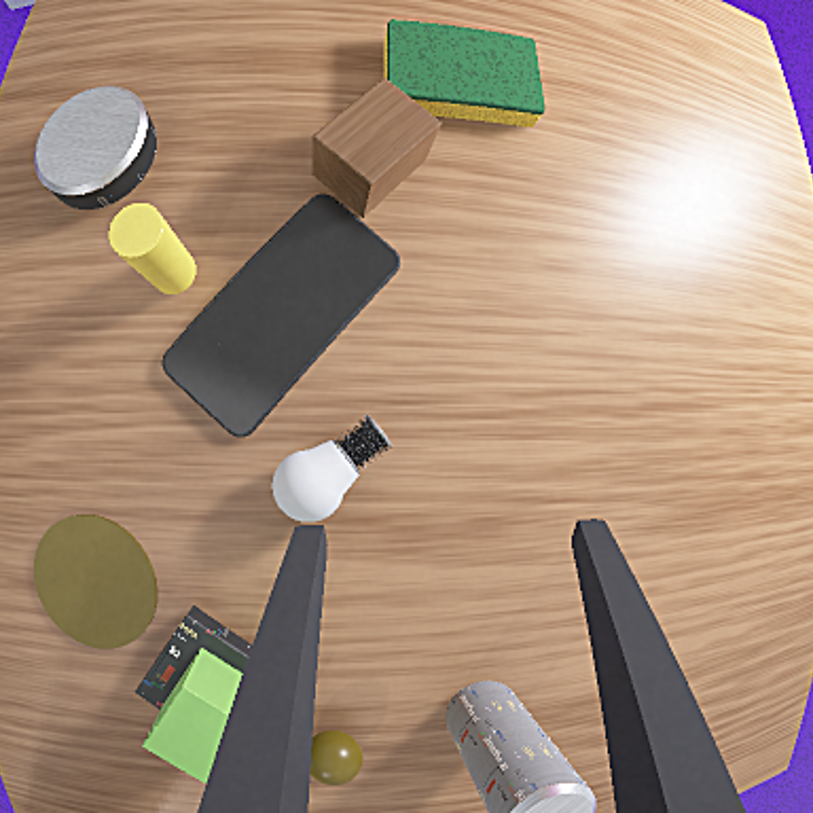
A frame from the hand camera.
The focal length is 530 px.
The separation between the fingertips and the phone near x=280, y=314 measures 22.1 cm.
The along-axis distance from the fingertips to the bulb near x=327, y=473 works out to 12.0 cm.
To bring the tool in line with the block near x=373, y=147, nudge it left.
